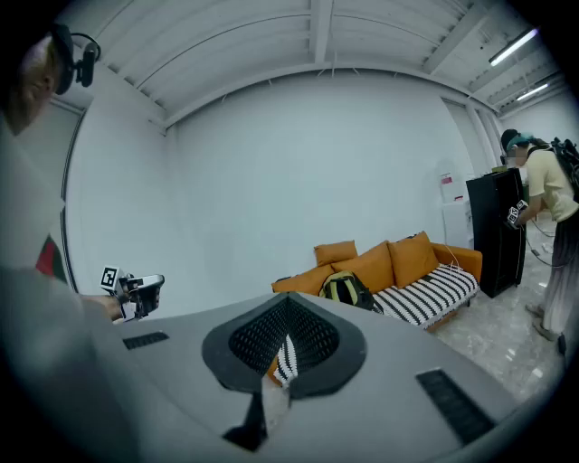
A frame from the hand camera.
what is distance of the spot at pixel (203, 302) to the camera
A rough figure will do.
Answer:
124cm
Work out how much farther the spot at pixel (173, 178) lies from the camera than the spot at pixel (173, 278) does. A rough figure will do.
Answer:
17cm
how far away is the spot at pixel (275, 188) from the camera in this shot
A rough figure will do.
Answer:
119cm
